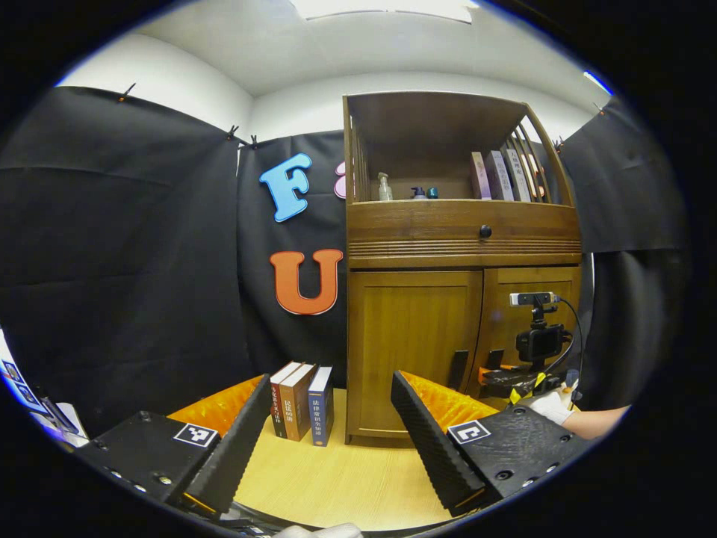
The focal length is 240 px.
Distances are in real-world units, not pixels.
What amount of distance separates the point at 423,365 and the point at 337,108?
1615mm

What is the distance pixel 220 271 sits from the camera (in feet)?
2.69

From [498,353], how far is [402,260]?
309 mm

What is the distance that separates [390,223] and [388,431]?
577 mm

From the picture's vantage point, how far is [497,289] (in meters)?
0.42

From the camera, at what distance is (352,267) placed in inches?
18.45

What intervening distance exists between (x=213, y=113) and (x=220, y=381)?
172.7 centimetres

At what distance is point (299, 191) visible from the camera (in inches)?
37.32

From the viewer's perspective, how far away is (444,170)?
2.563 feet

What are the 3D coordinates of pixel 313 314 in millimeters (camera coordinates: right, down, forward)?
(-181, 209, 940)

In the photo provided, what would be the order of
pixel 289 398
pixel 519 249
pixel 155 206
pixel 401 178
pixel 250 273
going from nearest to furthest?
pixel 519 249, pixel 289 398, pixel 155 206, pixel 401 178, pixel 250 273

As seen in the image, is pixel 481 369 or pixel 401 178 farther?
pixel 401 178

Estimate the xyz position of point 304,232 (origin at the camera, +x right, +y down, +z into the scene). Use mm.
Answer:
(-219, -172, 945)

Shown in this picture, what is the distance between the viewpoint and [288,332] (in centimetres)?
95.2

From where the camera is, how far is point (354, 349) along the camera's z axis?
478 millimetres

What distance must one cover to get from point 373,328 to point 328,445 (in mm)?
455

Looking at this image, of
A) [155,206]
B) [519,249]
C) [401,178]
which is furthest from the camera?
[401,178]

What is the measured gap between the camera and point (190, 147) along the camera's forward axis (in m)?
0.64

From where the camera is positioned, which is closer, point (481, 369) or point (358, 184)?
point (481, 369)

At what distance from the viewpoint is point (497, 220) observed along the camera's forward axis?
0.42 metres

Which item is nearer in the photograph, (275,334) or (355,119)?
(355,119)

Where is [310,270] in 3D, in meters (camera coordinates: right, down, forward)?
(-0.193, 0.005, 0.942)

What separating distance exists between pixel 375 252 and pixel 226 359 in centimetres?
78.9
